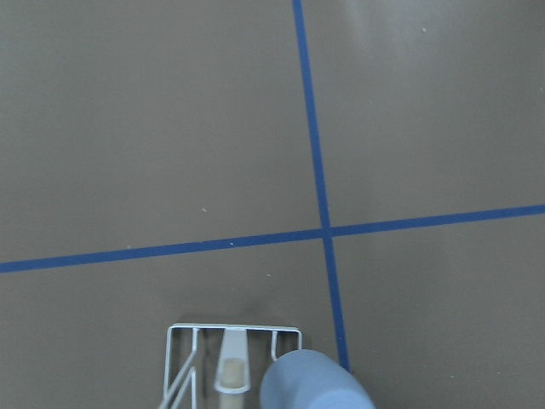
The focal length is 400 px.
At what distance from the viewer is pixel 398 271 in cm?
42.1

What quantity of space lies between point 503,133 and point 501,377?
0.265 meters

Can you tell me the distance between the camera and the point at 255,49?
432mm

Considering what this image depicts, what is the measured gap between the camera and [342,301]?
0.415m

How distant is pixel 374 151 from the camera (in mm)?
430

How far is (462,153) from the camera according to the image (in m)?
0.435

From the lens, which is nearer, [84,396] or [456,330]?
[84,396]

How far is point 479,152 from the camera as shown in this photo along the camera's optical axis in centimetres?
43.7

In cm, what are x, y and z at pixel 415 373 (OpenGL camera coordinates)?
(15.0, -17.5, -41.3)

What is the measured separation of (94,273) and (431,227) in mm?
357

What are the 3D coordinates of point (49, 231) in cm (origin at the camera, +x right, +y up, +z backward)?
(-22.8, -2.6, -40.5)

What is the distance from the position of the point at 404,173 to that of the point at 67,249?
1.190 feet

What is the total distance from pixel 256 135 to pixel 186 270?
161 mm

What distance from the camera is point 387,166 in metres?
0.430

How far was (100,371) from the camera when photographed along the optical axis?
1.300 ft

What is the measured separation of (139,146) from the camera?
417 millimetres

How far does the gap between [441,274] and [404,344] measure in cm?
8.4

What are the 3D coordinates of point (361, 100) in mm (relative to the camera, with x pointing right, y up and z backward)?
(98, 116, -434)

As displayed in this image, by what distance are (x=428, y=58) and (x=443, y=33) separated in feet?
0.113
